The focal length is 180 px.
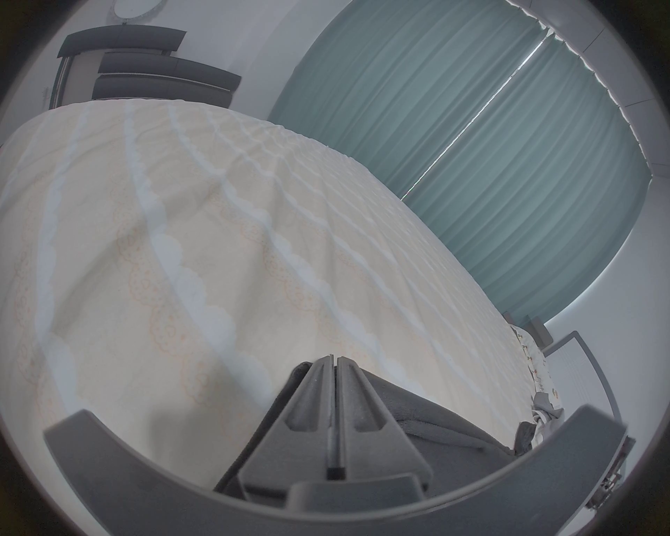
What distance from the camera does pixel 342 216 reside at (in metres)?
0.251

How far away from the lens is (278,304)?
102 millimetres

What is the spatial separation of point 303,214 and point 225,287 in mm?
123

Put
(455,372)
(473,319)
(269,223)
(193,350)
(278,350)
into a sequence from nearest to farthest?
(193,350)
(278,350)
(269,223)
(455,372)
(473,319)

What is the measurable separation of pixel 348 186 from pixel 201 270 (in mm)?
376

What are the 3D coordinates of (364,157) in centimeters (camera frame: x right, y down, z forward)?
(24.1, -89.2, 131.6)

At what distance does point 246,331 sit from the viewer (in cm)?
8.1

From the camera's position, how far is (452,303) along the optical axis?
31.3cm

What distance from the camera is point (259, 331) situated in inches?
3.34

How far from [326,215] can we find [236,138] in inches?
8.04

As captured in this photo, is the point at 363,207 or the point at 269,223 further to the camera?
the point at 363,207

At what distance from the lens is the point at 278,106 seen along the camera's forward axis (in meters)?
1.450

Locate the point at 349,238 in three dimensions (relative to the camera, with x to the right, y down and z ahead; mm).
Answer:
(18, -34, 213)

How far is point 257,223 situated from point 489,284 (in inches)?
65.93

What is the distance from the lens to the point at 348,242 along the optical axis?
0.207 m

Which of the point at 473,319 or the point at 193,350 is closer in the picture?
the point at 193,350

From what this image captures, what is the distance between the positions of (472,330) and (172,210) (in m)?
0.456

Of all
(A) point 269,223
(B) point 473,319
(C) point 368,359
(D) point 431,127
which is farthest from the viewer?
(D) point 431,127

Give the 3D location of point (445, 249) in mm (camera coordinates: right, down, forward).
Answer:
(556, -90, 820)

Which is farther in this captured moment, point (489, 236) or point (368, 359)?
point (489, 236)

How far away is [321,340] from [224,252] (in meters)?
0.079

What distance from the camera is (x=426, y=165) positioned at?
3.701 feet

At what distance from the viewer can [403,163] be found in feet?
3.928
